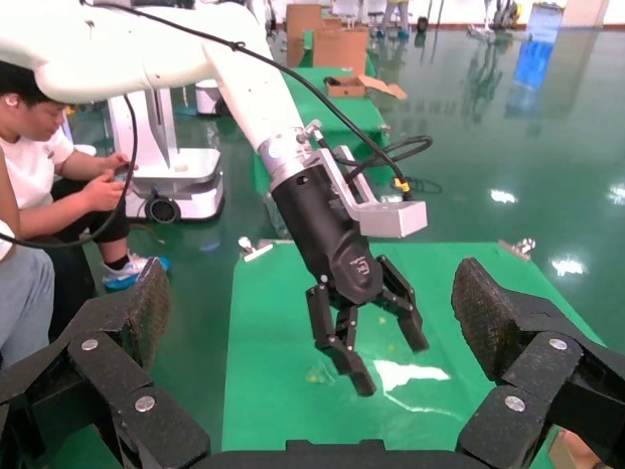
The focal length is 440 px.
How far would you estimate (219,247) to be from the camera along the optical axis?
7.559 ft

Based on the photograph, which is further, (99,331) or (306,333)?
(306,333)

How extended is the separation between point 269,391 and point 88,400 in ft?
1.80

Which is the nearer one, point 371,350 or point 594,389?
point 594,389

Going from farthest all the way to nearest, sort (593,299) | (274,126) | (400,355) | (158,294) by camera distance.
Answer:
(593,299) > (400,355) > (274,126) > (158,294)

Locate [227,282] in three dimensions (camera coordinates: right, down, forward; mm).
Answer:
(-403, 227, 2053)

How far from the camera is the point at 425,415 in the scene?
589mm

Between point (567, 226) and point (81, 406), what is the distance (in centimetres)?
264.1

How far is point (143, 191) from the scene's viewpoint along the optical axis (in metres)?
2.33

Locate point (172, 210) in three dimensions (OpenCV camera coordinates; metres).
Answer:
(-0.778, -0.130, 2.384)

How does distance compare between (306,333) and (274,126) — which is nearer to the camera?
(274,126)

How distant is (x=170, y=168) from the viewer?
91.46 inches

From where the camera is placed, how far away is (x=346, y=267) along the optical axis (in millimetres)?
411

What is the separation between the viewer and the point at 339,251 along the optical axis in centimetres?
41.1

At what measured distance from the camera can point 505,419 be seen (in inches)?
3.03

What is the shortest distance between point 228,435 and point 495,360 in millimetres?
507

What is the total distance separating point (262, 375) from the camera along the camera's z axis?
0.63 meters

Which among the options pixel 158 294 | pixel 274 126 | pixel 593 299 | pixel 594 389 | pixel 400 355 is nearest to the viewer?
pixel 594 389

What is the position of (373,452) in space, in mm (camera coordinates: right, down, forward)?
(9, 34, 68)

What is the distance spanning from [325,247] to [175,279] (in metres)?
1.79

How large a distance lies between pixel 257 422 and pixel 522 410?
54.6cm

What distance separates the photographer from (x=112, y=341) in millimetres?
95

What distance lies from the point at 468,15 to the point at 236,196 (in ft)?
10.42
